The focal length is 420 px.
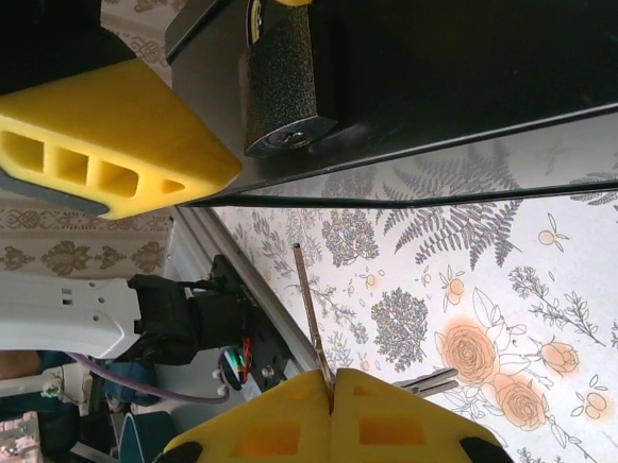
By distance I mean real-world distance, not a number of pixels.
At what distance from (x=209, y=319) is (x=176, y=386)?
33.6 centimetres

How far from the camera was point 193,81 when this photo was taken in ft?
0.584

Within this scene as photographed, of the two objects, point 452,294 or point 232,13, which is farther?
point 452,294

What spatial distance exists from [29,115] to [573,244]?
0.788 ft

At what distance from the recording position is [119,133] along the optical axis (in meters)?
0.112

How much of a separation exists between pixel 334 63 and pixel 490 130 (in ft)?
0.145

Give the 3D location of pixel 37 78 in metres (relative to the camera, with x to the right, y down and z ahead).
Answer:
(-0.073, -0.041, 0.113)

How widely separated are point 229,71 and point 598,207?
19.0 centimetres

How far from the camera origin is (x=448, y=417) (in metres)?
0.067

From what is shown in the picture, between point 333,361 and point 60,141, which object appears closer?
point 60,141

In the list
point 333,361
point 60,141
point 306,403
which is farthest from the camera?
point 333,361

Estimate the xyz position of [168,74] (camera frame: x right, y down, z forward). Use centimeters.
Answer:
(-21.2, -23.7, 63.4)

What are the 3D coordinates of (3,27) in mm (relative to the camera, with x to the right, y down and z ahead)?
(-86, -58, 119)

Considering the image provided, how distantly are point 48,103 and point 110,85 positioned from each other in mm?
20

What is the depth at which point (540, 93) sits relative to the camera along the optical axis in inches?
2.48

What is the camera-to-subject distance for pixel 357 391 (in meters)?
0.080

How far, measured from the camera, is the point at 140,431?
67.0 cm

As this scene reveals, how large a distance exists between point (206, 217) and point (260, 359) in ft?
0.799

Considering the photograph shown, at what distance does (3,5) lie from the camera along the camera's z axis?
0.383ft

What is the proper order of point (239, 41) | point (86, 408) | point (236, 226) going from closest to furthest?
1. point (239, 41)
2. point (236, 226)
3. point (86, 408)

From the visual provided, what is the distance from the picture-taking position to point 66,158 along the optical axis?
111 millimetres

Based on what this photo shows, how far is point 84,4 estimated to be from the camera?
0.135m

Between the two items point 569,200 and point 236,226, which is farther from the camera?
point 236,226
